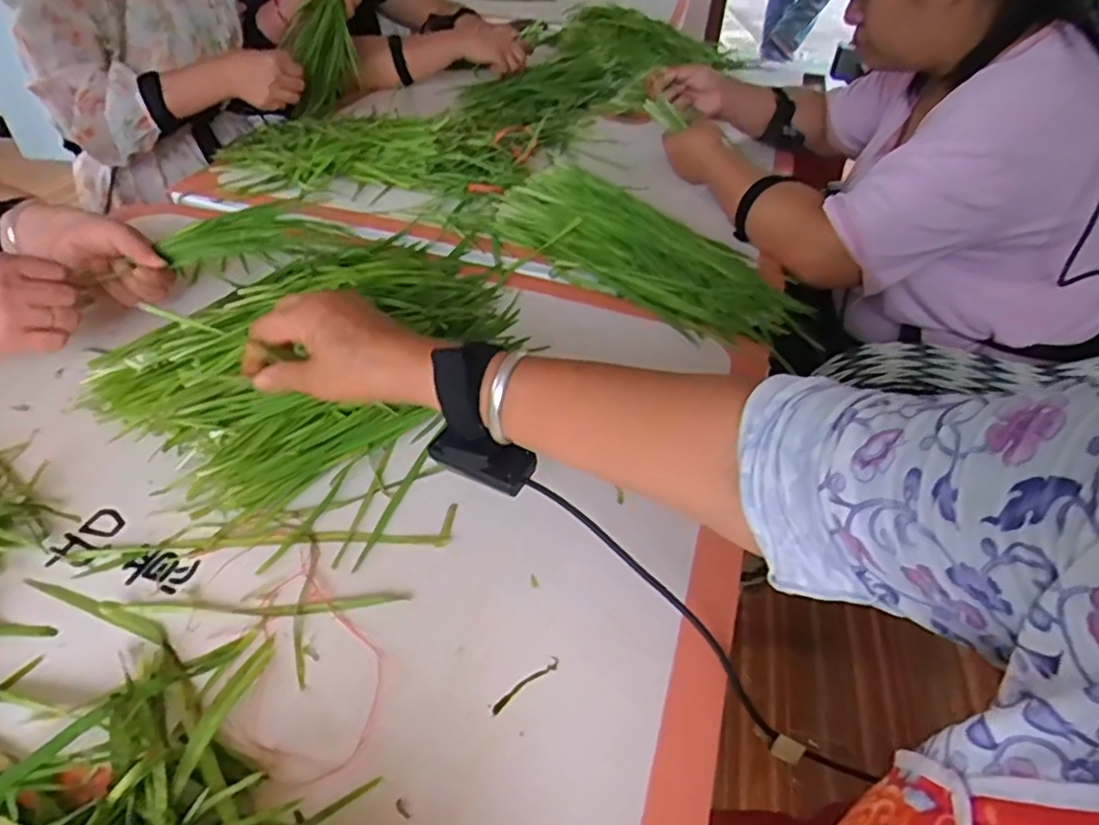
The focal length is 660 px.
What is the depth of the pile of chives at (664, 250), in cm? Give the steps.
Edge pixels: (511, 187), (781, 334)
True size ~ 35.0 cm
Size in the image = sqrt((781 - 511)**2 + (334 - 187)**2) = 307 px
Distance from the camera = focal length * true size / size in the image = 660 * 35.0 / 307 = 75.2 cm
